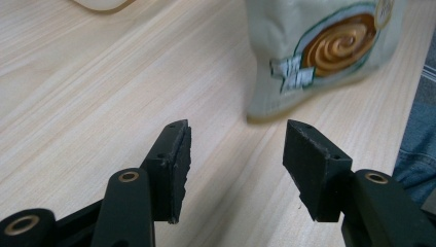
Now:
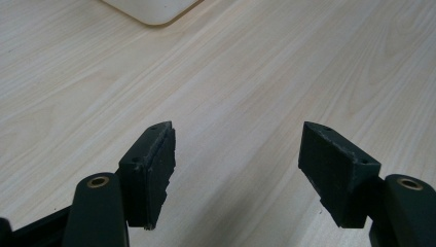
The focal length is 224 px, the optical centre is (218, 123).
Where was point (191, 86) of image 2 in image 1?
[143, 80]
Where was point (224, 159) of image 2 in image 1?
hidden
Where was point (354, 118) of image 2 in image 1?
[311, 111]
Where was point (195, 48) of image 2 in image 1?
[148, 38]
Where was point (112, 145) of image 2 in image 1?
[48, 149]
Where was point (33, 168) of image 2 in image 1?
out of view
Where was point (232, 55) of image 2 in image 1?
[189, 45]
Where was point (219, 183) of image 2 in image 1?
hidden
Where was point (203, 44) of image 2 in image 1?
[156, 33]
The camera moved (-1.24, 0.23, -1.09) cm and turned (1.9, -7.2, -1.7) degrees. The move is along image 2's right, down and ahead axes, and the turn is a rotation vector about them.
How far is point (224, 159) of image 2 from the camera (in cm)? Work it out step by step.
Same point in image 1: hidden, so can't triangulate
Estimated depth ≈ 15.6 cm
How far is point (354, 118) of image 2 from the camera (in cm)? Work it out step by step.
Same point in image 1: (311, 111)
Lens distortion: small
With the camera's turn undone = (311, 111) rotated by (-1.9, 7.2, 1.7) degrees = (346, 121)
Parallax in x = 346 − 354 = -8 px, too small to triangulate
Estimated depth ≈ 17.1 cm
